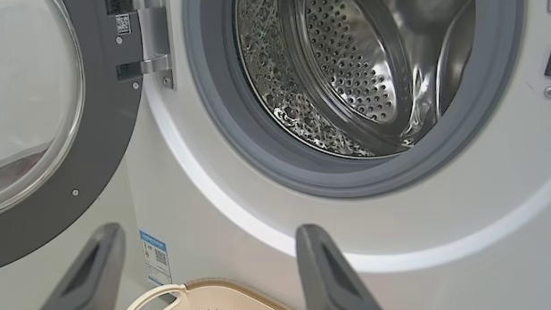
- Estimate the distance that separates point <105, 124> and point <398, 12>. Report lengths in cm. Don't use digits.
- forty-nine centimetres
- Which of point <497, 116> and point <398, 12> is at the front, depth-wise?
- point <497, 116>
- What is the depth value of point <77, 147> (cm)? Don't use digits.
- forty-six centimetres
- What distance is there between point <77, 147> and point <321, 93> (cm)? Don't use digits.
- fifty-one centimetres
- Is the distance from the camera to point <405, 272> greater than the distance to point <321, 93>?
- no
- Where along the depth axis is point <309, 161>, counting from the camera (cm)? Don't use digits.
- forty-nine centimetres
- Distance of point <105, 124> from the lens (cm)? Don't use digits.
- forty-eight centimetres
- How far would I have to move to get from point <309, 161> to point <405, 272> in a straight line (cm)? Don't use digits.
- fifteen centimetres
